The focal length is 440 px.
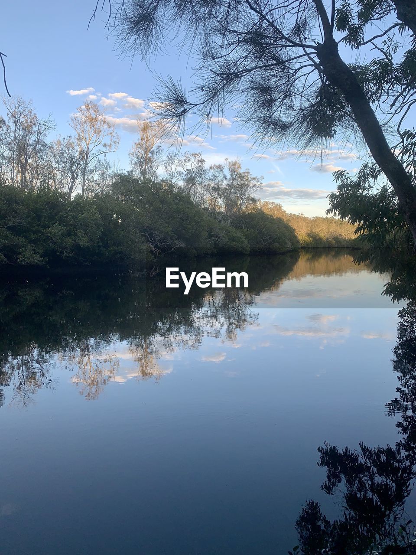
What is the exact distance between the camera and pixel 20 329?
1020 centimetres

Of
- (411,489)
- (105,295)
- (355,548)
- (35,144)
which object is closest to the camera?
(355,548)

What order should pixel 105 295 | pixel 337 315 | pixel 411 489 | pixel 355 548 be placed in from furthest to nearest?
pixel 105 295 > pixel 337 315 > pixel 411 489 > pixel 355 548

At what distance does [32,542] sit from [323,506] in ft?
6.99

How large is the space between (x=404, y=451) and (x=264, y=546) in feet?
6.57

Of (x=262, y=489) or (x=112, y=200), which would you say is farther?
(x=112, y=200)

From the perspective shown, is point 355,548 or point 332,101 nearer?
point 355,548

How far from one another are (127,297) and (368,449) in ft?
42.0

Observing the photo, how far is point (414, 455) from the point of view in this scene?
423cm

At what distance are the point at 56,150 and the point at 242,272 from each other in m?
17.1

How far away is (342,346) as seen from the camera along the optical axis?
9.01 metres

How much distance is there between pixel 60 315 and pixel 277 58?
9.95m

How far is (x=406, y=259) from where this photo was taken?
5.25m

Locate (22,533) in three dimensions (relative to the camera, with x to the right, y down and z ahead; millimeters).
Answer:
(-1308, 1803, 3133)

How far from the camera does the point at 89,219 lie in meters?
21.1

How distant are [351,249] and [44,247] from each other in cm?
6406

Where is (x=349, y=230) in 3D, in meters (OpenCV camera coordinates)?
(25.17, -8.34, 78.88)

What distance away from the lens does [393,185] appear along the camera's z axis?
10.5ft

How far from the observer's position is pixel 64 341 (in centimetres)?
927

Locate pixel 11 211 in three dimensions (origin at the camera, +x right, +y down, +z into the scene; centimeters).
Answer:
(-839, -280, 1895)

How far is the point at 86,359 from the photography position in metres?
7.82

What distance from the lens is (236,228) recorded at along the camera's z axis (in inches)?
2073

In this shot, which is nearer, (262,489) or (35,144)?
(262,489)
